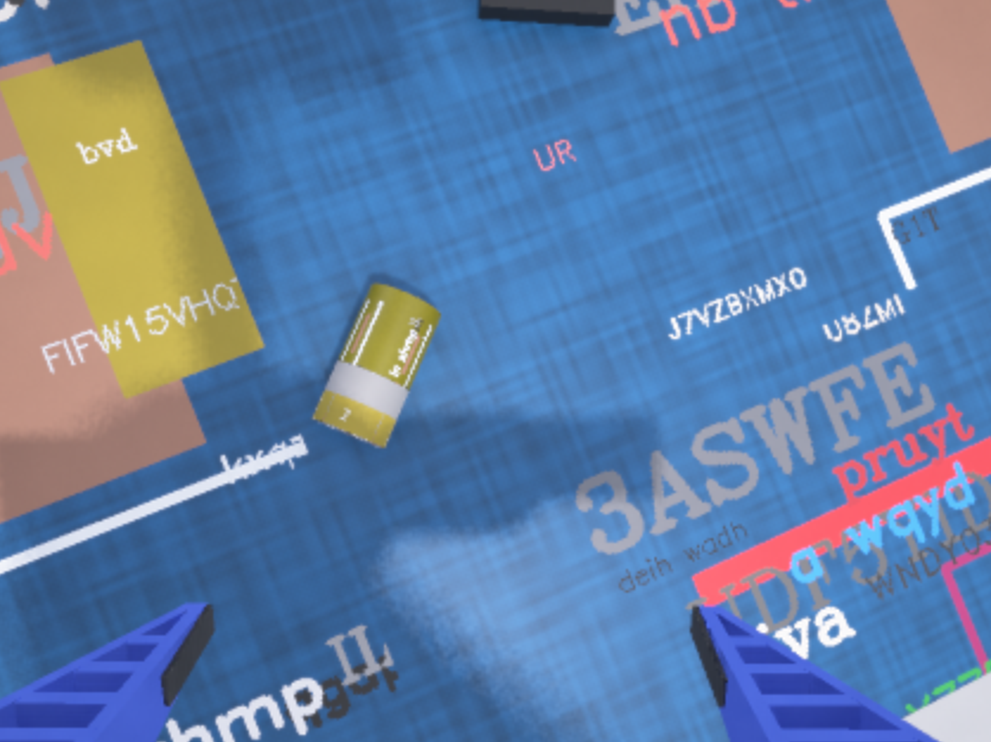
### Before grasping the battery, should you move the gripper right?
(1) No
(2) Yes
(1)

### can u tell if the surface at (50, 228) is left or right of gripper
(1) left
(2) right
(1)

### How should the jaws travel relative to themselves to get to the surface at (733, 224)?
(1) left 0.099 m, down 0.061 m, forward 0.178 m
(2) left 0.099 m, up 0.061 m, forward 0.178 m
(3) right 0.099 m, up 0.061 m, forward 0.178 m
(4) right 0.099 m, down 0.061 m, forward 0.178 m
(3)

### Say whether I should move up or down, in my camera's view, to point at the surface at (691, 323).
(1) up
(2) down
(1)

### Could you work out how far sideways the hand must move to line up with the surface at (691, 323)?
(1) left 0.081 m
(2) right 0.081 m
(2)

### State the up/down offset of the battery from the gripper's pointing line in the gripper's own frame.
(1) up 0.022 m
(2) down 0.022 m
(1)

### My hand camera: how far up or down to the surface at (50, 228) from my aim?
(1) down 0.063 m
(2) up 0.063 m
(2)

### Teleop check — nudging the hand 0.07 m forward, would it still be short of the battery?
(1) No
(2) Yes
(2)

